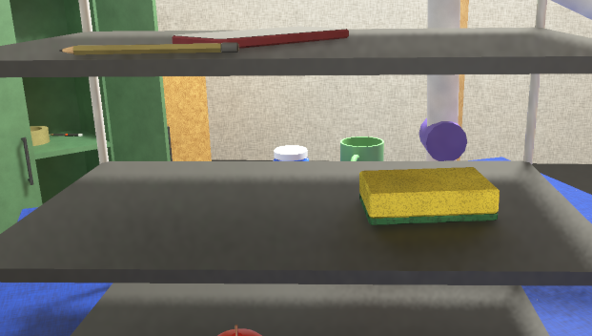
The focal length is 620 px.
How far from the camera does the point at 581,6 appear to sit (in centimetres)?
76.4

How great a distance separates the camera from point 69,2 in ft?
7.413

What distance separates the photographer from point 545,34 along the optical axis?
0.569 metres

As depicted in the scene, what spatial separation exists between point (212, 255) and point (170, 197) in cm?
15.8

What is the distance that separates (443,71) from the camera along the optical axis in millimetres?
403

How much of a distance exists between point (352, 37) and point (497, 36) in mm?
132

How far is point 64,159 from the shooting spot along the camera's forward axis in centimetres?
241.8

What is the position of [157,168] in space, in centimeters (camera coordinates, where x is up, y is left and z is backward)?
(-0.1, 16.0, -72.6)

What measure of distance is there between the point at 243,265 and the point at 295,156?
1.963 ft

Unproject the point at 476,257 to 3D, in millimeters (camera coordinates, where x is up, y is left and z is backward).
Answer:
(-68, -137, -463)

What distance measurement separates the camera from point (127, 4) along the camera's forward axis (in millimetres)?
2008

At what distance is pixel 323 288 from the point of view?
75.0 cm

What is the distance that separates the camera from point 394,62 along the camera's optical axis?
404 mm

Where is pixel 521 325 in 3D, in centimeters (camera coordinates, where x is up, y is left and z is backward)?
(-17.0, -24.5, -65.2)

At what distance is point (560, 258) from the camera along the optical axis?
45.6 centimetres
